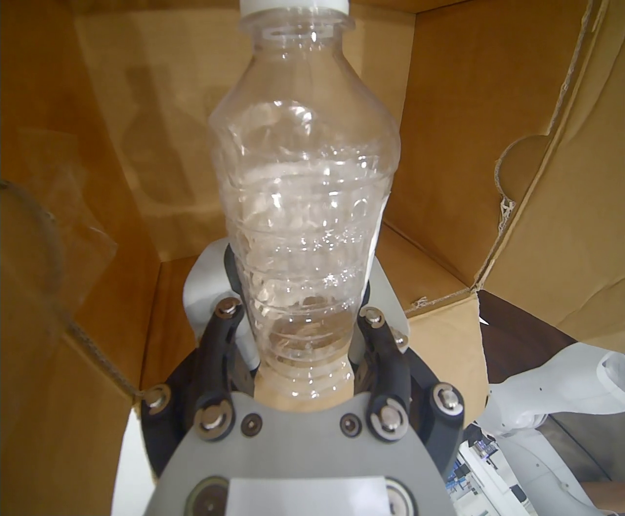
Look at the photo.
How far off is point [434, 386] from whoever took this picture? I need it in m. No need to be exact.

0.07 metres

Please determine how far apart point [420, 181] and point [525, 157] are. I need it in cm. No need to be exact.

10 centimetres

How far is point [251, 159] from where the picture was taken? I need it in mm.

66 millimetres

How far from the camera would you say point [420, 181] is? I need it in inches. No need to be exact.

10 inches

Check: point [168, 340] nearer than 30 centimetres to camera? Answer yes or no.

yes

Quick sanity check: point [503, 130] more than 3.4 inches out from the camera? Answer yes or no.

yes

